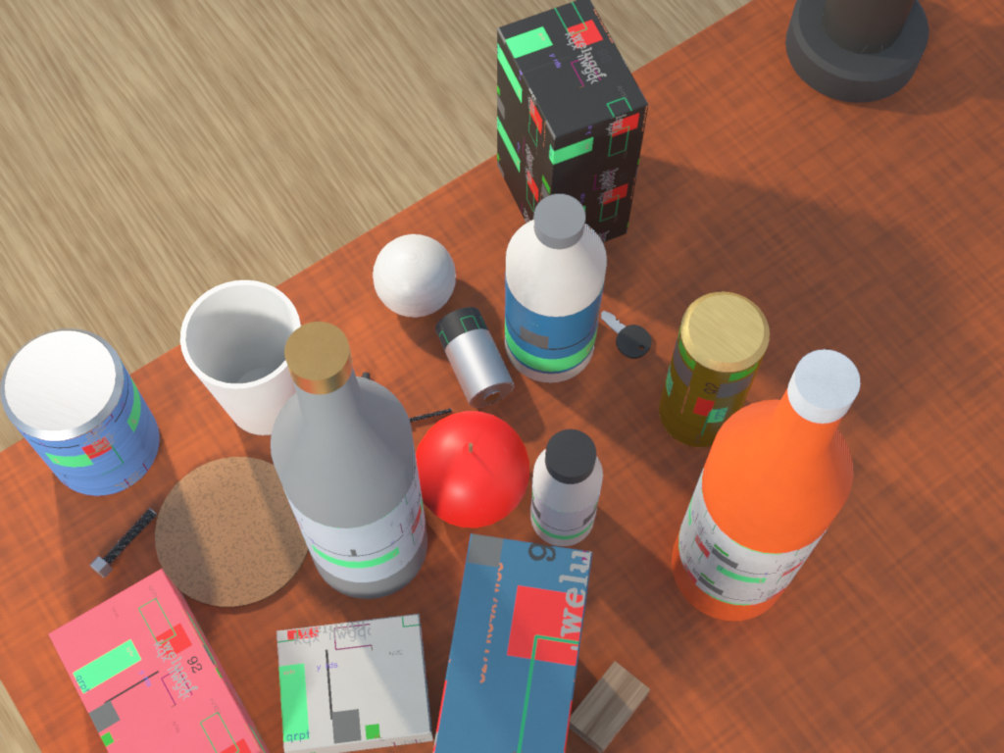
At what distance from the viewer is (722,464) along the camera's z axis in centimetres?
75.5

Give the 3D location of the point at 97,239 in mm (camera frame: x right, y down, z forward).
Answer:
(-523, -177, 1857)

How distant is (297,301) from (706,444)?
302mm

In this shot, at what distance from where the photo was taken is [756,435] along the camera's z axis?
0.729 meters

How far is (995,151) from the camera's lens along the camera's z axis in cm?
106.3

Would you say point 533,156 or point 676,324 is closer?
point 533,156

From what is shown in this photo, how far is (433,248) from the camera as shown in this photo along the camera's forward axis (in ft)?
3.184

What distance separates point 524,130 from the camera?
3.085 ft

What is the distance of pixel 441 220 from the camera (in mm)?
1038

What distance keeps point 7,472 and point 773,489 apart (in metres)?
0.521

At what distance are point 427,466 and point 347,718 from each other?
16.0 cm

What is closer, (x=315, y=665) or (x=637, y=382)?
(x=315, y=665)

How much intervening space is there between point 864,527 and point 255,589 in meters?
0.399

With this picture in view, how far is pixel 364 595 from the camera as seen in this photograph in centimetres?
91.8

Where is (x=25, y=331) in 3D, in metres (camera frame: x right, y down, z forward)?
(-0.597, -0.056, 1.804)

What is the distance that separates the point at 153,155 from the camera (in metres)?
1.908
